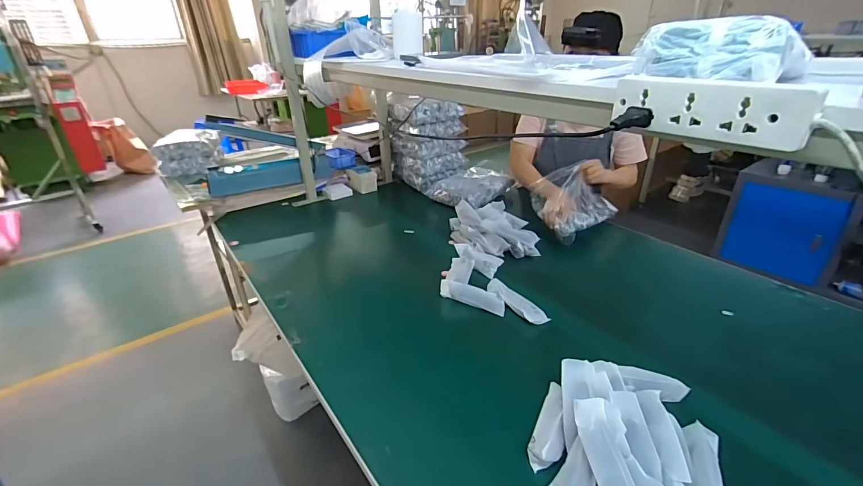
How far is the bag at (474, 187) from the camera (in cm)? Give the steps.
Opposite edges: (424, 194), (514, 182)
Physical size ≈ 33.6 cm
Size in the image = √((514 − 424)² + (194 − 182)²) = 91 px
Focal length ≈ 390 px
Depth = focal length × physical size ÷ size in the image = 390 × 33.6 ÷ 91 = 144.0 cm
